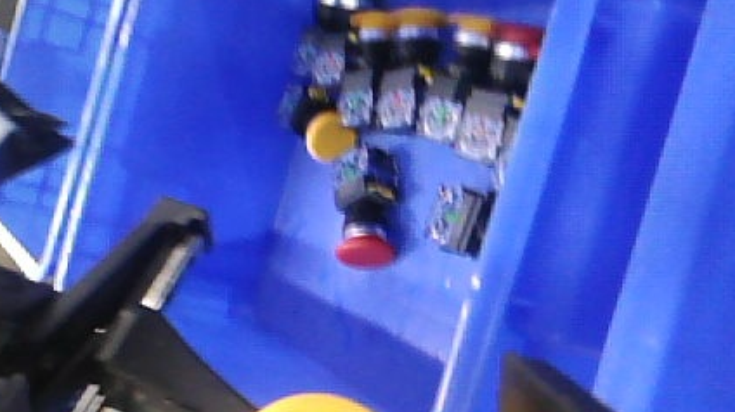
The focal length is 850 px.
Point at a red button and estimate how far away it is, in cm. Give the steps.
Location: (364, 251)
Endpoints: (337, 251), (396, 251)
Span in pixels = 396 - 337 = 59 px
Real span ~ 3.7 cm
Depth = focal length * real span / span in pixels = 850 * 3.7 / 59 = 53.3 cm
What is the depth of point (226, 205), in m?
0.664
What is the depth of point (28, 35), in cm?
96.9
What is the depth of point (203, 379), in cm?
22.1
